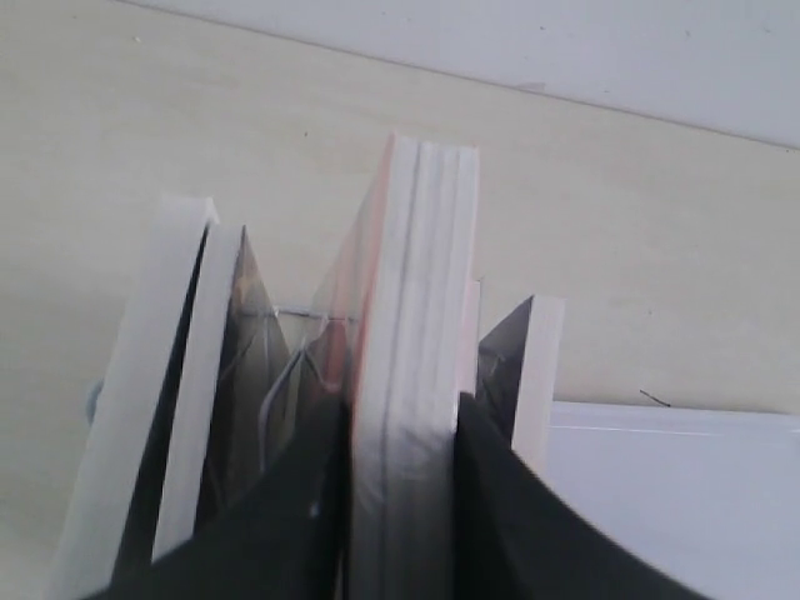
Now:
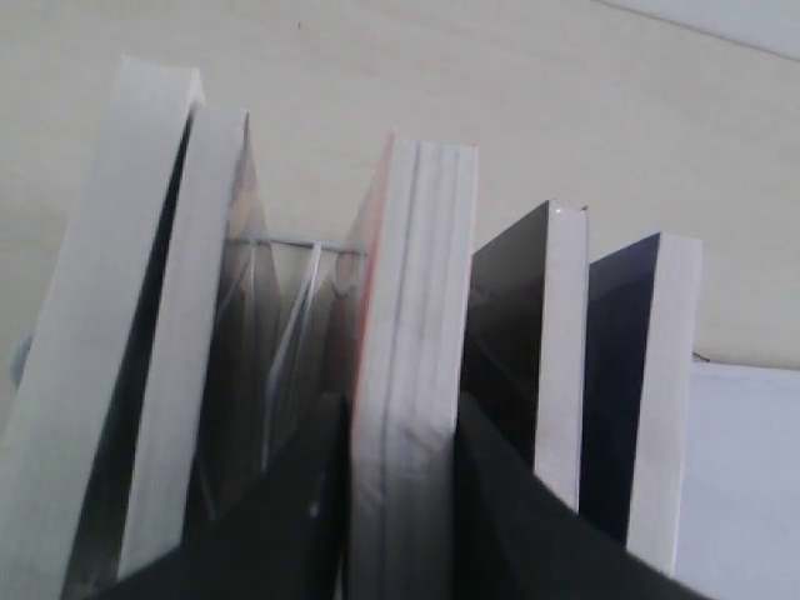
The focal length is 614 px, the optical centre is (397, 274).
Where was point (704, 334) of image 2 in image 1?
[664, 380]
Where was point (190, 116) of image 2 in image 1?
[206, 229]
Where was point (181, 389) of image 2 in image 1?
[196, 413]
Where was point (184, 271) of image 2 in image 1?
[198, 336]
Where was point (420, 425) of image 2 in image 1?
moved
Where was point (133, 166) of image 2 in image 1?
[166, 267]
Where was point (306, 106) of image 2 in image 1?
[311, 200]
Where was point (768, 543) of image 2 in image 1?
[732, 570]
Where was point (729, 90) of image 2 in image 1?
[678, 166]
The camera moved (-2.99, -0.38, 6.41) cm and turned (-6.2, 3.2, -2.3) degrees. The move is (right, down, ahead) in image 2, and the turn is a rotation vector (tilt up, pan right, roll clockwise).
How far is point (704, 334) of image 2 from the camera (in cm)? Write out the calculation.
In image 1: (664, 380)
Lens distortion: small
Corrected for the turn = (664, 380) rotated by (6.2, -3.2, 2.3) degrees = (618, 321)
Shift in x = 618 - 704 = -86 px
Pixels from centre = 618 - 397 = 221 px
Depth = (focal length * move right - pixels from centre * move ahead) / shift = (614 * (-2.99) - 221 * 6.41) / (-86) = (-1835.86 - 1416.61) / (-86) = -3252.47 / (-86) = 37.8 cm
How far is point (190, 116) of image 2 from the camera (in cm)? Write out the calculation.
In image 1: (206, 229)
Lens distortion: small
Corrected for the turn = (206, 229) rotated by (6.2, -3.2, 2.3) degrees = (168, 151)
Shift in y = 151 - 116 = 35 px
Pixels from centre = 151 - 274 = -123 px
Depth = (focal length * move down - pixels from centre * move ahead) / shift = (614 * (-0.38) - (-123) * 6.41) / 35 = (-233.32 - (-788.43)) / 35 = 555.11 / 35 = 15.9 cm
